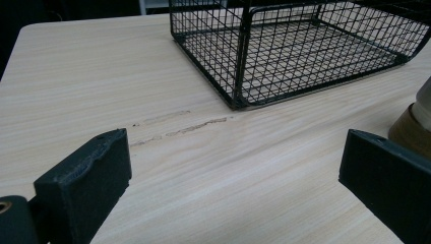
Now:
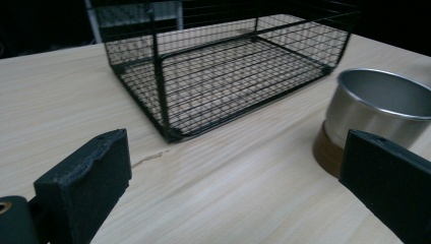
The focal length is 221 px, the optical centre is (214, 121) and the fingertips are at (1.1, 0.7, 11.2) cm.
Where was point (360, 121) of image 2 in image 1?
out of view
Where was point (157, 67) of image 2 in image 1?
[244, 21]
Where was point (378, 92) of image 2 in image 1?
out of view
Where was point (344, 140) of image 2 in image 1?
out of view
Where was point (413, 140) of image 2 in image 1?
out of view
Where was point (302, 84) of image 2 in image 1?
[373, 70]
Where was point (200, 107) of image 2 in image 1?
[266, 79]
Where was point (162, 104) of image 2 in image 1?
[239, 64]
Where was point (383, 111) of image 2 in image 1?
out of view
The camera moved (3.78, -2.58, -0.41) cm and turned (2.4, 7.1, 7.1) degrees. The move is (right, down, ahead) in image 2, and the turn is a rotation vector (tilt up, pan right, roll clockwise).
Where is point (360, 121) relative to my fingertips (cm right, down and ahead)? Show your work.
In image 1: out of view, so can't triangulate
Depth ≈ 16.7 cm
Right of the camera = (x - centre x) × depth / focal length = (360 - 214) × 16.7 / 221 = 11.0 cm
Down from the camera = (y - centre y) × depth / focal length = (121 - 121) × 16.7 / 221 = 0.0 cm
Offset = (right, down, depth) - fingertips = (11.0, 0.0, 16.7) - (1.1, 0.7, 11.2) = (9.9, -0.7, 5.5) cm
Between the fingers? no
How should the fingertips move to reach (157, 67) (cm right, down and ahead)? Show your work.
In image 1: (244, 21)
Lens distortion: small
Corrected for the turn = (244, 21) rotated by (-2.4, -7.1, -7.1) degrees = (205, 31)
Shift in x = 205 - 157 = 48 px
Pixels from centre = 205 - 214 = -9 px
Depth = (focal length × move right - pixels from centre × move ahead) / shift = (221 × 3.78 - (-9) × (-0.41)) / 48 = (835.38 - 3.69) / 48 = 831.69 / 48 = 17.3 cm
Right of the camera = (x - centre x) × depth / focal length = (157 - 214) × 17.3 / 221 = -4.5 cm
Down from the camera = (y - centre y) × depth / focal length = (67 - 121) × 17.3 / 221 = -4.2 cm
Offset = (right, down, depth) - fingertips = (-4.5, -4.2, 17.3) - (1.1, 0.7, 11.2) = (-5.6, -4.9, 6.1) cm
Between the fingers? no
